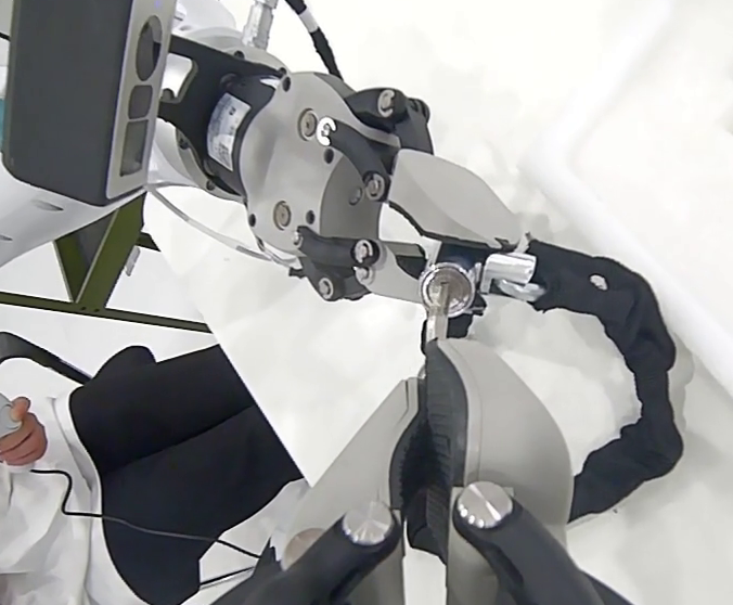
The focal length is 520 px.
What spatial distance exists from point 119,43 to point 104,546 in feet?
2.519

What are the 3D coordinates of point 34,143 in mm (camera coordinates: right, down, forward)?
(-98, -46, 173)

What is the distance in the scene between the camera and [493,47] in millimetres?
347

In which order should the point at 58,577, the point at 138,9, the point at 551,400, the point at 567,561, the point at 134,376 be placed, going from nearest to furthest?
the point at 567,561 < the point at 138,9 < the point at 551,400 < the point at 58,577 < the point at 134,376

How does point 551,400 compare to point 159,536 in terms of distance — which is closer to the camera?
point 551,400

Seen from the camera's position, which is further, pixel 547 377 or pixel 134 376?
pixel 134 376

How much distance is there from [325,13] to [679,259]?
386 millimetres

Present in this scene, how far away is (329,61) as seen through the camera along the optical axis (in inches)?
12.07

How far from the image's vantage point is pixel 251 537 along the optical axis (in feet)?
2.826

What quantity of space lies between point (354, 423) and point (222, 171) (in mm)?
203

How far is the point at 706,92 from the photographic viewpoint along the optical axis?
21.9 centimetres

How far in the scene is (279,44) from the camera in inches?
20.61

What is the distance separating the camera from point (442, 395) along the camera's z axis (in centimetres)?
11.3

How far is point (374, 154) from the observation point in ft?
0.686

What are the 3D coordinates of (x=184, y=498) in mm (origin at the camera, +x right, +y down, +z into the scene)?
(-264, 281, 747)

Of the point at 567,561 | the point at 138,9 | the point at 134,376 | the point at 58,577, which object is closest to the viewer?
the point at 567,561

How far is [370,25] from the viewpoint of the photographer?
43.7 centimetres

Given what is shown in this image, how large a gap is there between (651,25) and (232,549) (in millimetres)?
867

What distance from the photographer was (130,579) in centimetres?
74.2

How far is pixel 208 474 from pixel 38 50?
680 mm

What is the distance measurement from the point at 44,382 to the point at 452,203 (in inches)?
41.16

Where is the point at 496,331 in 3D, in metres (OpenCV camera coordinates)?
(0.076, 0.019, 0.316)

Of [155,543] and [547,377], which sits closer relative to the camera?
[547,377]
